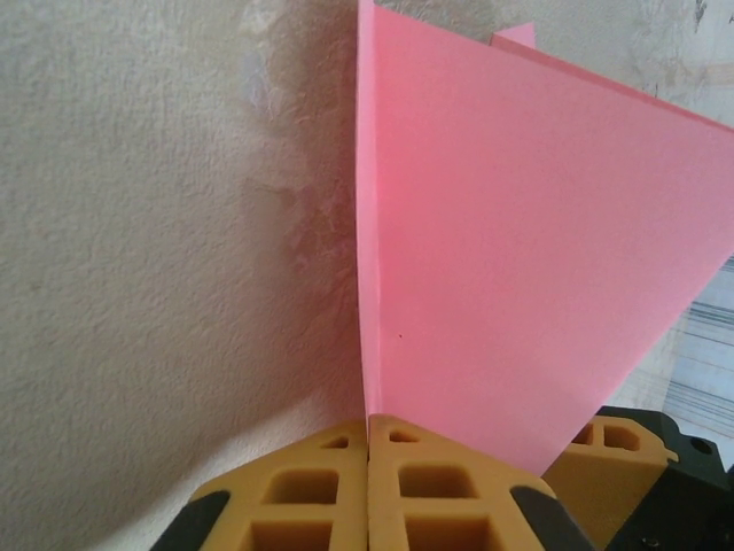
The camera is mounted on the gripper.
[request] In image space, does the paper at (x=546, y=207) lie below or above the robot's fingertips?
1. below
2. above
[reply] 2. above
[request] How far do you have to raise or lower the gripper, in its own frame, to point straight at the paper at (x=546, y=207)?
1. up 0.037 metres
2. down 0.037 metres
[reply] 1. up 0.037 metres
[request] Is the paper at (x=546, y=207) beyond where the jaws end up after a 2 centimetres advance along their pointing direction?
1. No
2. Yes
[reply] 2. Yes
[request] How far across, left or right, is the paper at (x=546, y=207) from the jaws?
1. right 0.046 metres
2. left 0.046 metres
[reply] 1. right 0.046 metres
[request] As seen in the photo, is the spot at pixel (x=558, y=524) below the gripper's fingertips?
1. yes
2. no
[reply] 1. yes
